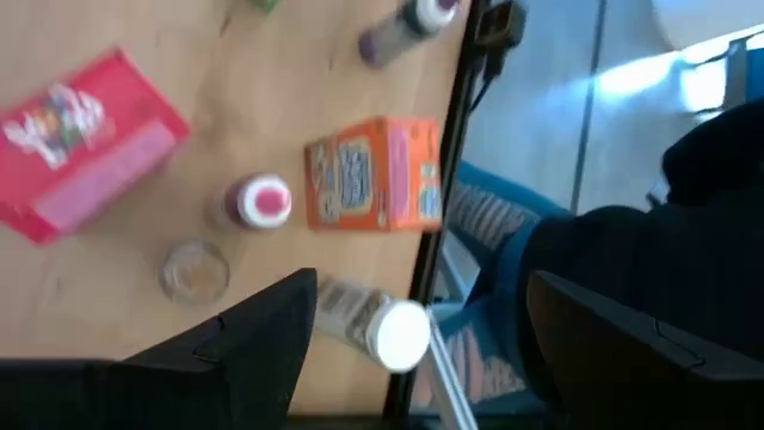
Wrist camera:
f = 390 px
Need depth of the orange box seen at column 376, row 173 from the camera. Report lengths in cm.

24.0 centimetres

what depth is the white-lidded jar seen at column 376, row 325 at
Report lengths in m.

0.249 metres

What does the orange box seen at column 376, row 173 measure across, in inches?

2.8 inches

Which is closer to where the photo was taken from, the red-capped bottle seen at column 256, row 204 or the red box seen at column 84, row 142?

the red box

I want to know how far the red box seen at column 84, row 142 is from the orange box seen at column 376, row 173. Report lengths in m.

0.144 metres

